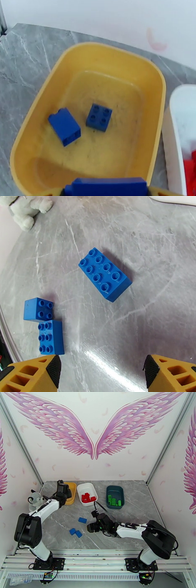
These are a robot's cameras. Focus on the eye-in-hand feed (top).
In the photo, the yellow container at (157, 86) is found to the right of the gripper.
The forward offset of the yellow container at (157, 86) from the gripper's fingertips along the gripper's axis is 19.4 cm.
